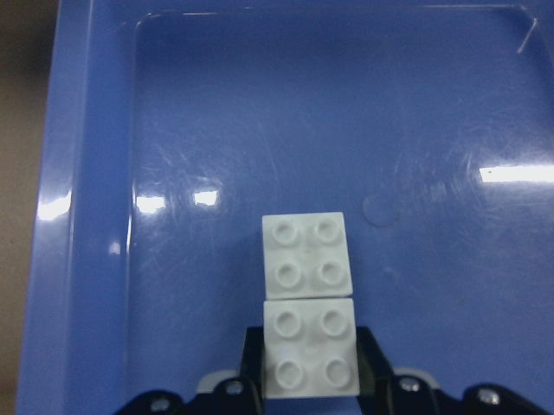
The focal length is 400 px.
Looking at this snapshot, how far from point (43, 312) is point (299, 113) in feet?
0.44

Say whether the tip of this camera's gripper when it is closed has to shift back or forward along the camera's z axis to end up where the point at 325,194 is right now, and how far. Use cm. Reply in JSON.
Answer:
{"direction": "forward", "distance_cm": 2.3}

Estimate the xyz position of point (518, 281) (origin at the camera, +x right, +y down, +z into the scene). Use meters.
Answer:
(0.104, 0.032, 0.175)

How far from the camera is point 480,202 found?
18.6 cm

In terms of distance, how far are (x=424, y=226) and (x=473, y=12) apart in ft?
0.43

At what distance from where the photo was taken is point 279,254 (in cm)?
15.6

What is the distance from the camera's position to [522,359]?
0.17 m

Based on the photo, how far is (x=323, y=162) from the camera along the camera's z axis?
0.19 meters

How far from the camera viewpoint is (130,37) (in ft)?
0.67

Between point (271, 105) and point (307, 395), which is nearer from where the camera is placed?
point (307, 395)

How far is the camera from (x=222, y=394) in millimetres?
109

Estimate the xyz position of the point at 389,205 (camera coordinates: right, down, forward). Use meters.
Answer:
(0.051, -0.001, 0.184)

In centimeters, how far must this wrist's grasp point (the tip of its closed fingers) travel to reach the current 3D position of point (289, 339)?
2.6

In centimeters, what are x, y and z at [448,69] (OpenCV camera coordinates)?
(8.9, -7.2, 21.0)

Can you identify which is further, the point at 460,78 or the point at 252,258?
the point at 460,78

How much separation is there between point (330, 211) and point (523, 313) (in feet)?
0.30

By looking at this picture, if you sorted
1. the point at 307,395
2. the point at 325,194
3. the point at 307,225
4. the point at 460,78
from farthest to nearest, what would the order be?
the point at 460,78, the point at 325,194, the point at 307,225, the point at 307,395

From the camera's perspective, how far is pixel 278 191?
0.600 feet

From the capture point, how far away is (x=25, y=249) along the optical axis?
168mm

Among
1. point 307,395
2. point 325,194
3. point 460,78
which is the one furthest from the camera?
point 460,78

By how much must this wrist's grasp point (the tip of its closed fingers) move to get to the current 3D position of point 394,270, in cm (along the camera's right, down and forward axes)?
(3.8, -3.1, 1.4)

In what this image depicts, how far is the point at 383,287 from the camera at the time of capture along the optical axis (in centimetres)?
17.1

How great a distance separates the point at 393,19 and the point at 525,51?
0.07 meters

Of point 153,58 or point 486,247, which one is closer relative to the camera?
point 486,247

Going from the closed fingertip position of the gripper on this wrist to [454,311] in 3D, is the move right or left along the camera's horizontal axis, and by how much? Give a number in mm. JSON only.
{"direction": "right", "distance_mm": 62}

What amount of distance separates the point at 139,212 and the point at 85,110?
0.154ft

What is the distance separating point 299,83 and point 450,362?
0.14m
